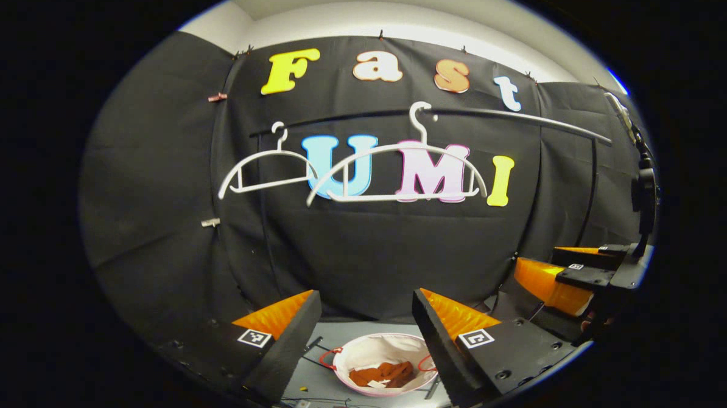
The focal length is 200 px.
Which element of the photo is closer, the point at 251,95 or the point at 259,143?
the point at 259,143

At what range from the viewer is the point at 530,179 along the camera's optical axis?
0.770 m

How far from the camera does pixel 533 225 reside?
31.91 inches

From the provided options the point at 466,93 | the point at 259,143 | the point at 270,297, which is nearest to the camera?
the point at 259,143

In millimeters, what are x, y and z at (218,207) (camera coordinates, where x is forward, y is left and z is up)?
(790, 739, -19)

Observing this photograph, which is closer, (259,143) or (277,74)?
(259,143)

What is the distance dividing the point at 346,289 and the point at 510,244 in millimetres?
990

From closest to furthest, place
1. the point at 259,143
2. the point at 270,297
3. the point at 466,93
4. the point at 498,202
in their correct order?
the point at 259,143 < the point at 466,93 < the point at 498,202 < the point at 270,297

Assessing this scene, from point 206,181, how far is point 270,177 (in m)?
0.362

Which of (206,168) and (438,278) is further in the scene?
(438,278)

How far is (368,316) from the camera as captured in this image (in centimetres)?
101.5

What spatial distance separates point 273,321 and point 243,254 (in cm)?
101.5

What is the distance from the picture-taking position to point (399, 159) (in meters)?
0.789

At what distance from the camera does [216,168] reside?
29.58 inches

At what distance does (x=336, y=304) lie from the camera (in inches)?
38.86

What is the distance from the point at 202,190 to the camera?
0.700 m

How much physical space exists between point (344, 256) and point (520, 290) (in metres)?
0.983

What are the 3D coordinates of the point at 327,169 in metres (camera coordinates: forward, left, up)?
(0.817, 0.156, 0.167)

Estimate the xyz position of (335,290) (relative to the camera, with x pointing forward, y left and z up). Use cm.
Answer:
(95.4, 15.3, -53.1)

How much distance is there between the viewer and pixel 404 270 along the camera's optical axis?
900 mm

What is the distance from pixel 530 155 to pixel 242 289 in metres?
1.855

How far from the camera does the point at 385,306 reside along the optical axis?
97.7cm

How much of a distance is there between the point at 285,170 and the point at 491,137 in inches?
37.95
